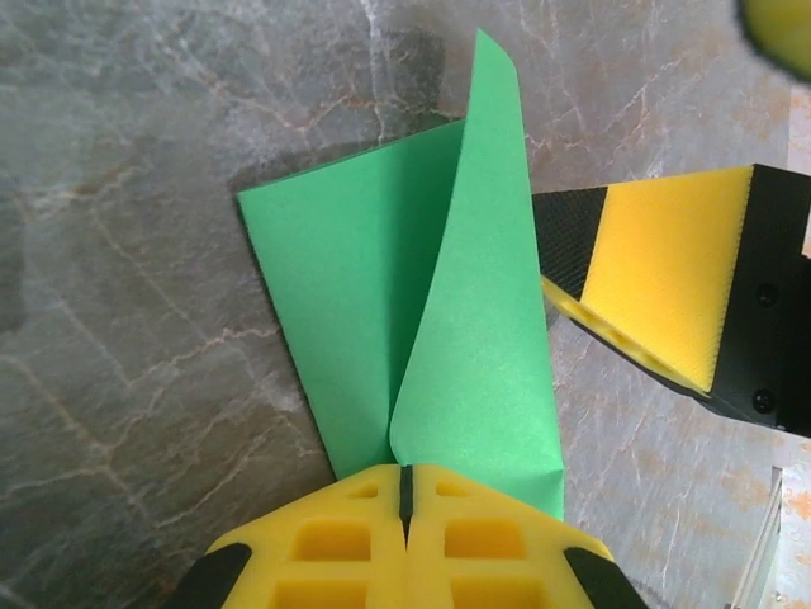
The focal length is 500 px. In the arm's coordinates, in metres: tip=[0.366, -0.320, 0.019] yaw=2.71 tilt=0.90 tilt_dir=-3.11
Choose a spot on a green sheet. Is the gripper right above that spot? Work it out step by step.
Green sheet: at (398, 254)
Spot straight below the gripper: (384, 481)
Error right in the image ~ 0.000 m
Error up in the image ~ 0.044 m
Image right, in the arm's axes = (cos(yaw), sin(yaw)) = (cos(2.71), sin(2.71)) = (-0.908, 0.418)
Image up, in the arm's axes = (-sin(yaw), cos(yaw)) = (-0.418, -0.908)
Move = error right * image right + error up * image up = 0.000 * (-0.908, 0.418) + 0.044 * (-0.418, -0.908) = (-0.018, -0.040) m
Target = tip + move = (0.366, -0.320) + (-0.018, -0.040) = (0.348, -0.360) m
Length of the move = sqrt((-0.018)**2 + (-0.040)**2) = 0.044 m
Lined up (within 0.02 m)? 0.044 >= 0.02, so no
